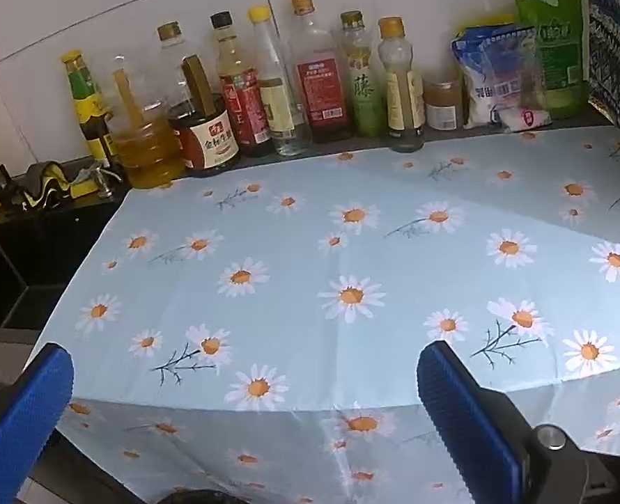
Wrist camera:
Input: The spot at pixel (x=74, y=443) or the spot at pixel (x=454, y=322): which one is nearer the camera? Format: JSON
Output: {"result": "spot at pixel (x=454, y=322)"}
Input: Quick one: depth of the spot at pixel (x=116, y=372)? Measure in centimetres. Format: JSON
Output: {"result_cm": 39.9}
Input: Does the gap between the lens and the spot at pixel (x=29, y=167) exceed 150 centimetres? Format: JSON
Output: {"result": false}
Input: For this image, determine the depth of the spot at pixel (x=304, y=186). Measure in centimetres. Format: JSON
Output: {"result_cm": 60.5}
